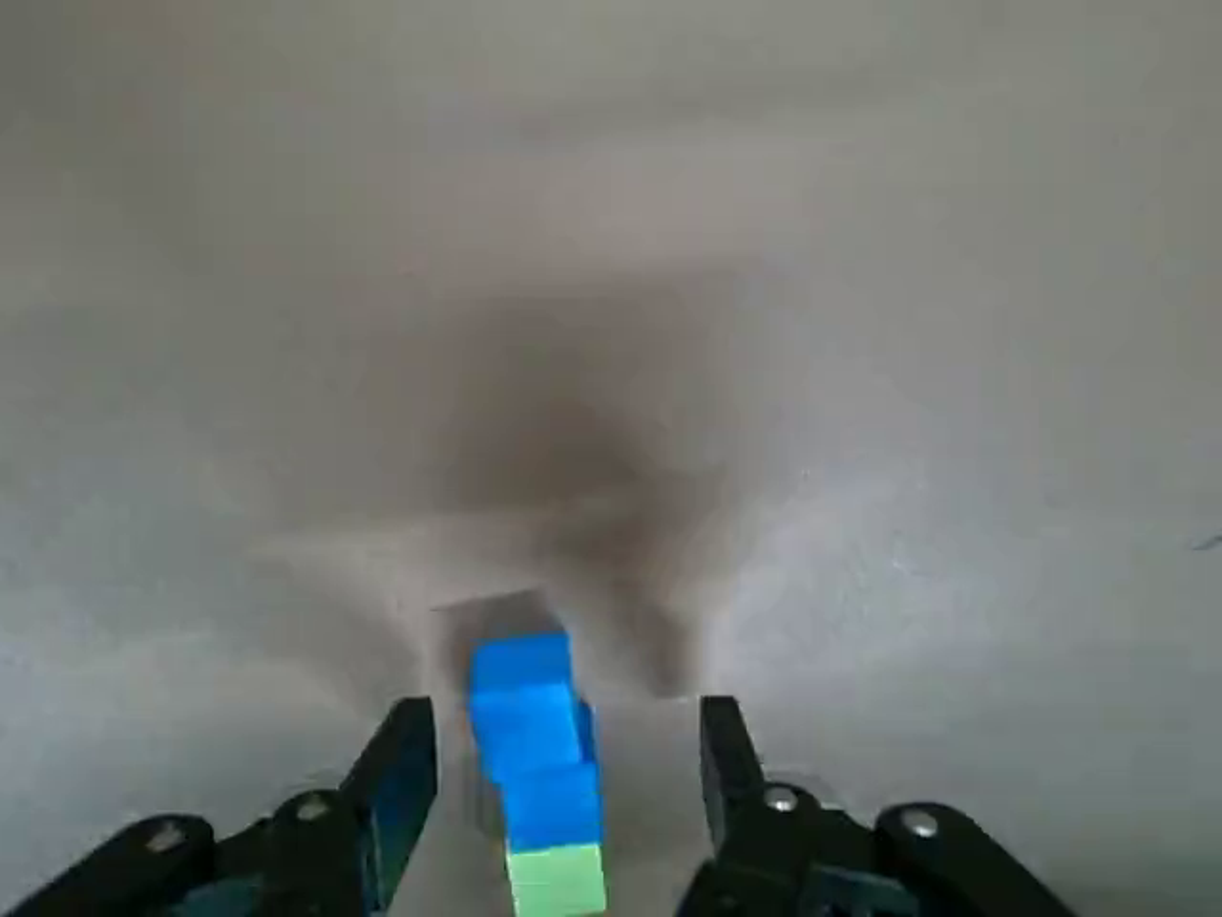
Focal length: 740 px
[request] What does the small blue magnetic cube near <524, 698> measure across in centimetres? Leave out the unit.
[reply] 1.9
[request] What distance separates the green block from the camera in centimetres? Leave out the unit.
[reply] 14.4
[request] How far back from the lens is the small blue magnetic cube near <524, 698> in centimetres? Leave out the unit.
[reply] 13.3
